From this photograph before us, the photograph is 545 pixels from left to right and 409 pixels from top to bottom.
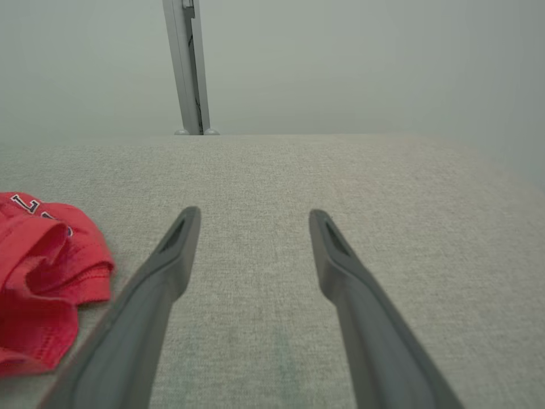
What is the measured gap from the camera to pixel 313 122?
2.130 feet

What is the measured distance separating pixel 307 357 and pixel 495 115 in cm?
76.3

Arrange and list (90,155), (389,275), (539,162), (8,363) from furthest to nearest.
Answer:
(539,162) > (90,155) > (389,275) > (8,363)

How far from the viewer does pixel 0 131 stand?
61.5 centimetres

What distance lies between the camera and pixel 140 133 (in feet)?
2.10

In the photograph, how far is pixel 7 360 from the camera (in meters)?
0.12

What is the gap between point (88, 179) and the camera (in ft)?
0.85

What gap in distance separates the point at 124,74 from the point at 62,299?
0.57 meters

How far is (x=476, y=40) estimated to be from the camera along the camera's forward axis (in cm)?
55.1

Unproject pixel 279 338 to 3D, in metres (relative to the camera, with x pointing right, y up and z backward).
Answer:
(0.004, -0.072, -0.150)

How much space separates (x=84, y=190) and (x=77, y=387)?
9.52 inches

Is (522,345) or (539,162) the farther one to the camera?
(539,162)

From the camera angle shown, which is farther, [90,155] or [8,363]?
[90,155]

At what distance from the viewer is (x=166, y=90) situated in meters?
0.59

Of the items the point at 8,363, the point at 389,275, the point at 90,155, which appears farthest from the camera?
the point at 90,155

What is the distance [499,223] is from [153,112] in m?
0.64

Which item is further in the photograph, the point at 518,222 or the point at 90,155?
the point at 90,155

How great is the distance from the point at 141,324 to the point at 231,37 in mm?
596

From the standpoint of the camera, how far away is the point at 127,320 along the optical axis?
0.204ft

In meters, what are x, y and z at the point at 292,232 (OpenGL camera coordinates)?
(0.015, -0.021, -0.212)

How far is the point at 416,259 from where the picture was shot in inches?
7.79

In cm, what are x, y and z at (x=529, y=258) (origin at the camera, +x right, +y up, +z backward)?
(18.9, -4.0, -20.5)
